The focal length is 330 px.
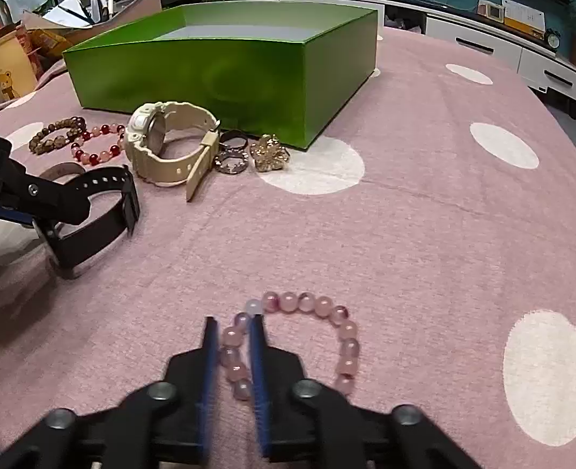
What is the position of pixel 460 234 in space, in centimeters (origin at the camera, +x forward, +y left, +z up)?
(16.8, -9.8, 0.1)

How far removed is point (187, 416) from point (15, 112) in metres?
0.51

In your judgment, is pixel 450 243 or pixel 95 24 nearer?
pixel 450 243

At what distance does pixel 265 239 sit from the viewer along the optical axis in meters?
0.17

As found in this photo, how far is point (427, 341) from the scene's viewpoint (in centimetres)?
12.6

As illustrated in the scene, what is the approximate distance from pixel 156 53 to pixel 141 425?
0.24 meters

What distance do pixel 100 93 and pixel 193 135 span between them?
134 millimetres

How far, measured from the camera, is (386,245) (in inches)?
6.38

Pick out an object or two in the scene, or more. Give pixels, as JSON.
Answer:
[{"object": "pink bead bracelet", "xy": [292, 339]}]

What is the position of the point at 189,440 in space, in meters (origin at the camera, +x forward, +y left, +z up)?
(0.063, 0.021, -0.047)

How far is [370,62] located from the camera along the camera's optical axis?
305mm

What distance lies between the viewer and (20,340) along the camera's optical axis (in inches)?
4.59

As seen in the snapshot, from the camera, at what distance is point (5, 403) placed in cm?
9.3

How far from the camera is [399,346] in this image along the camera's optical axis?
125 millimetres

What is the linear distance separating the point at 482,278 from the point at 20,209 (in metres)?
0.23

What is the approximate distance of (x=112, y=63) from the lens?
0.23m

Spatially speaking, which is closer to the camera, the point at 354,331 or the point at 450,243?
the point at 354,331

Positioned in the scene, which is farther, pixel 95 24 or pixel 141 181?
pixel 95 24
